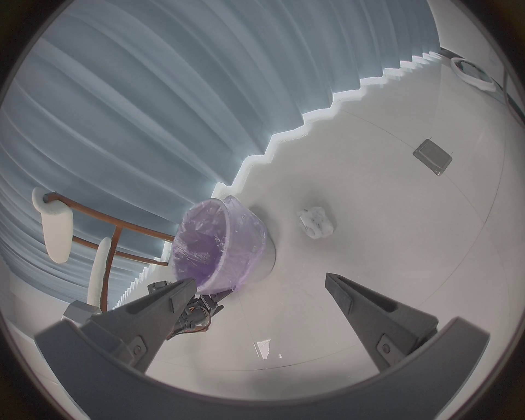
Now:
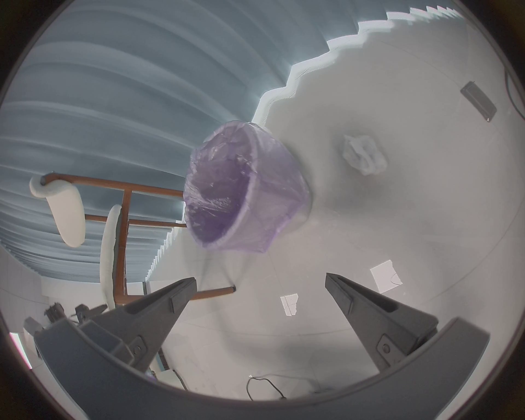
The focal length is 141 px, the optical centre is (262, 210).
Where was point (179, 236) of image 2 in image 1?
[155, 273]
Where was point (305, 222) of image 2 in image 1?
[269, 273]
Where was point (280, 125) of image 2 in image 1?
[256, 189]
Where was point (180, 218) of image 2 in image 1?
[159, 256]
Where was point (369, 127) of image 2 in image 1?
[323, 198]
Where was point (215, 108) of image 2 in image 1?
[204, 167]
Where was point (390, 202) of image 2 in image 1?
[335, 259]
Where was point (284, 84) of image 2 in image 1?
[263, 153]
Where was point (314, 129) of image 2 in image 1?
[281, 196]
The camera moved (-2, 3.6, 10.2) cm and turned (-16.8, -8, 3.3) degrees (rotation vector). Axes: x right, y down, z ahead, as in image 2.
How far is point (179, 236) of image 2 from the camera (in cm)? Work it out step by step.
Match in image 1: (155, 273)
Lens distortion: too large to triangulate
Estimated depth ≈ 94.1 cm
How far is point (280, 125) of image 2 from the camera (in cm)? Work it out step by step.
Match in image 1: (256, 189)
Lens distortion: too large to triangulate
Estimated depth ≈ 46.2 cm
